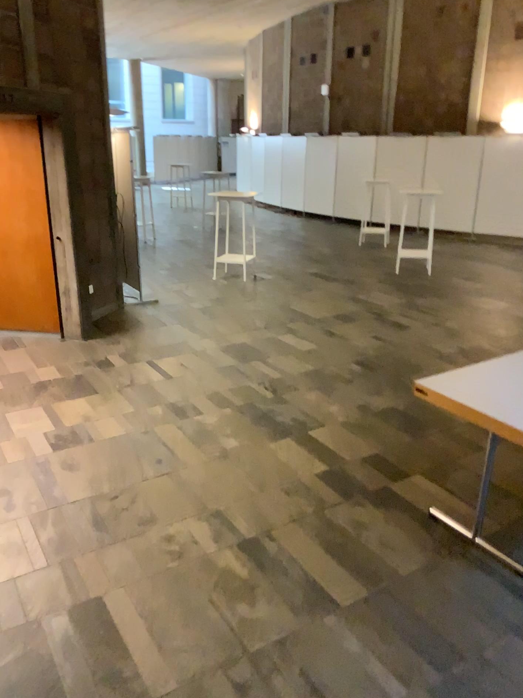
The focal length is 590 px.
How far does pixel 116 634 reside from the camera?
2364 millimetres

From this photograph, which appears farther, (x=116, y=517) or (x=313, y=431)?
(x=313, y=431)

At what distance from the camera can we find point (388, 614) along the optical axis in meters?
2.49

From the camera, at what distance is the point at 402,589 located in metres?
2.63

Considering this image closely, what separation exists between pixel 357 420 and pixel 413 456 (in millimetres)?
574

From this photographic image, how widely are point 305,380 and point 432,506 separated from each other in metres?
1.84

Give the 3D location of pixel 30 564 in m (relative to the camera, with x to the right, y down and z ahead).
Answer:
(-1.08, 1.00, 2.75)

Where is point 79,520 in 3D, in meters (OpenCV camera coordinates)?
(-0.94, 0.89, 3.07)

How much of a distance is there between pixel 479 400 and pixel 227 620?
1501 millimetres

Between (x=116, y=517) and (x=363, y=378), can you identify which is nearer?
(x=116, y=517)

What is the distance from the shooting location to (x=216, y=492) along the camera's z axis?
3336 millimetres

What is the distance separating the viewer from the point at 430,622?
2.45 meters

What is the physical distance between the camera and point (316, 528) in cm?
303

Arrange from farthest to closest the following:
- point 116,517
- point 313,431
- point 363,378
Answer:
point 363,378 > point 313,431 > point 116,517

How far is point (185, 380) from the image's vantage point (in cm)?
484

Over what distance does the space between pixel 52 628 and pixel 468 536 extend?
1982 mm

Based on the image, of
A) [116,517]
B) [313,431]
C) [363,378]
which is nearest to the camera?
[116,517]

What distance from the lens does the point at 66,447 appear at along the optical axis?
3.77 m

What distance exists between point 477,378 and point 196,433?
6.09 feet

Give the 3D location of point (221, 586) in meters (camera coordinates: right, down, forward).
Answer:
(-0.18, 1.06, 2.63)

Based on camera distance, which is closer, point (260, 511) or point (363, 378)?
point (260, 511)

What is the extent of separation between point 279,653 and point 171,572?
0.65 meters

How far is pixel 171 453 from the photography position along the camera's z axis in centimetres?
373
